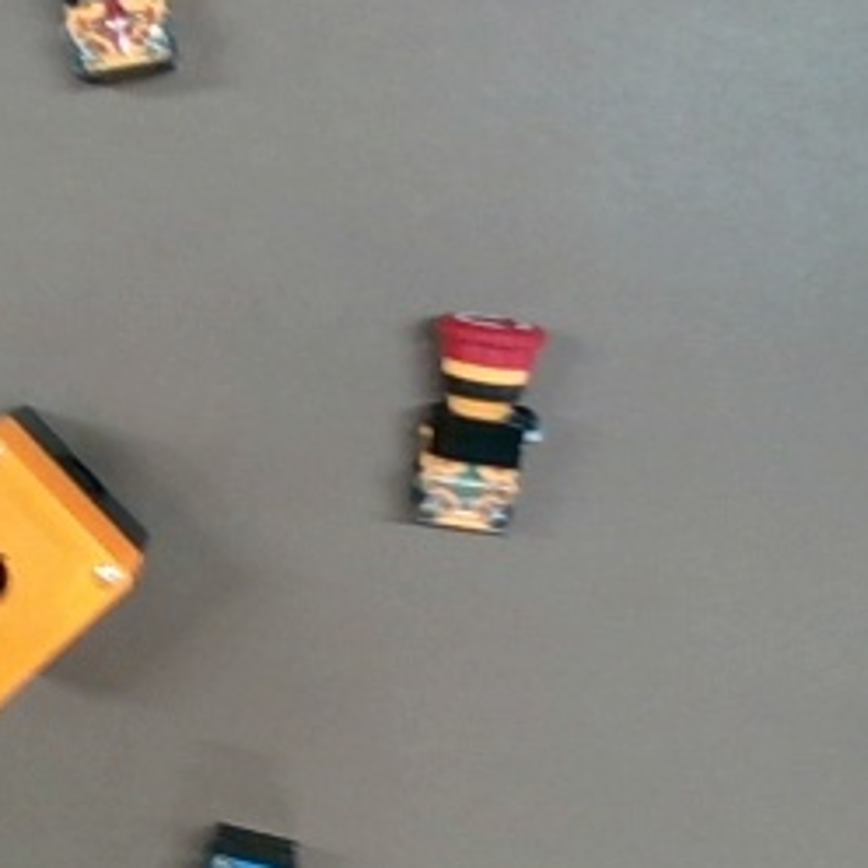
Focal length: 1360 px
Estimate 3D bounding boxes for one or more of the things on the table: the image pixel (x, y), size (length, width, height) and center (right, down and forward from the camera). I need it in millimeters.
small toy figure: [467, 477], [75, 37, 32], [15, -5, 492] mm

